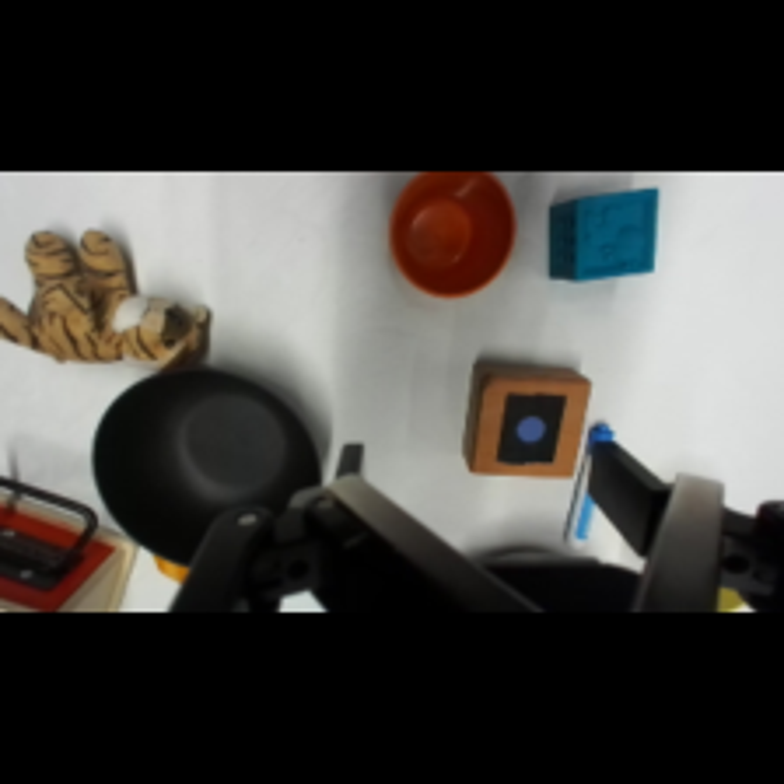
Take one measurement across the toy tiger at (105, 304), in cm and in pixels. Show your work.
Real span ~ 9.6 cm
Opposite edges: (102, 363), (109, 237)
Apparent span = sqrt((109 - 102)**2 + (363 - 237)**2) = 126 px
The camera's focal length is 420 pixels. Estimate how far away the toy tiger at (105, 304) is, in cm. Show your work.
Depth = focal length * real span / apparent span = 420 * 9.6 / 126 = 32.0 cm
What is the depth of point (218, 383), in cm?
35.4
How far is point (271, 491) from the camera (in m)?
0.40
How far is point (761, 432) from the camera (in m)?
0.39
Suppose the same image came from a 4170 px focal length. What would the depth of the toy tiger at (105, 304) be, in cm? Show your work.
Depth = focal length * real span / apparent span = 4170 * 9.6 / 126 = 317.7 cm
